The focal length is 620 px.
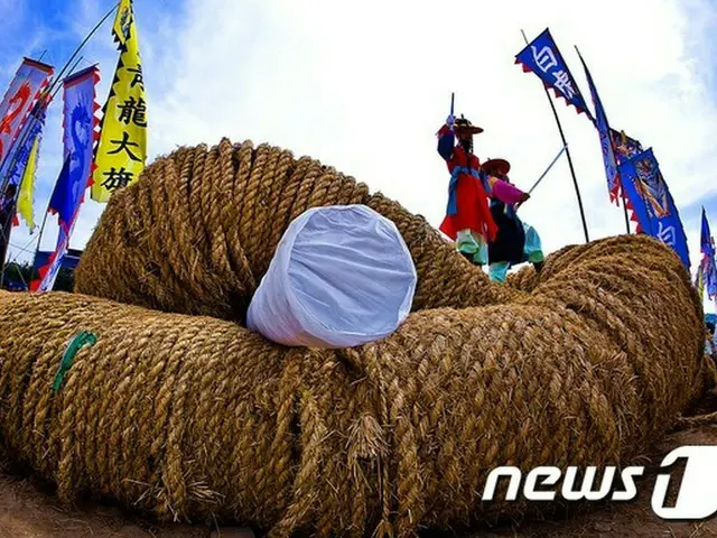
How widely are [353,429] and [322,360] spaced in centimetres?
18

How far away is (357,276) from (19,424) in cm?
102

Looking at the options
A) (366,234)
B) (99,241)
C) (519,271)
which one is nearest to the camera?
(366,234)

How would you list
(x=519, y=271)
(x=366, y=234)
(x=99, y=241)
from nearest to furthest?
1. (x=366, y=234)
2. (x=99, y=241)
3. (x=519, y=271)

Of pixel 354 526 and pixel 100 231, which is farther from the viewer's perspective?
pixel 100 231

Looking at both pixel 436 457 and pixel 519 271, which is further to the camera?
pixel 519 271

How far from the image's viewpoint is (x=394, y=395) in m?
1.41

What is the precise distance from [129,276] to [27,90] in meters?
7.35

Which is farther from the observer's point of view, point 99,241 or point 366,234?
point 99,241

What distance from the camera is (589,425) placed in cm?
156

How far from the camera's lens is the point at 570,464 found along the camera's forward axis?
1.54 m

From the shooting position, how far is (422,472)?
1.38 meters

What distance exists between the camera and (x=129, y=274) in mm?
2096

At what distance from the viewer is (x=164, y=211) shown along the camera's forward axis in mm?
2055

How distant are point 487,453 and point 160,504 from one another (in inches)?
29.8

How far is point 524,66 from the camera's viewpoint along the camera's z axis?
6.82 m

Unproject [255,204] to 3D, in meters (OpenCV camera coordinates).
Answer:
(-0.34, -0.21, 2.04)

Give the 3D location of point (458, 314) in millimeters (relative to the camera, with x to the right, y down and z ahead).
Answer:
(283, 128, 1746)

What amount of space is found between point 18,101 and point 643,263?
8205 millimetres

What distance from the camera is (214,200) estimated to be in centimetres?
203

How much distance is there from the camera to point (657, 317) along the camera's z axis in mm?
1916

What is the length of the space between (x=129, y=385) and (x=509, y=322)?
99cm

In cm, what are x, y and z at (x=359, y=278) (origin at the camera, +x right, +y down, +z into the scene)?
(0, 2, 122)
